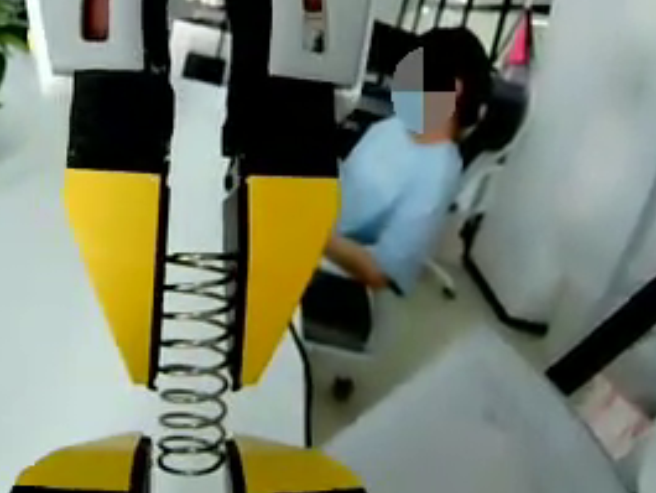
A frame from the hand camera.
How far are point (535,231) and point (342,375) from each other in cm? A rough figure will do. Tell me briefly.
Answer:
roughly 142cm
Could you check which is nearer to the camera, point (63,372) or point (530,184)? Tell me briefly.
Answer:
point (63,372)
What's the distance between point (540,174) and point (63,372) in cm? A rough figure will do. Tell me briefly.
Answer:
About 269cm apart.
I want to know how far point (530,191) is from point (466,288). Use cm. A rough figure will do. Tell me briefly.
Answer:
~64cm
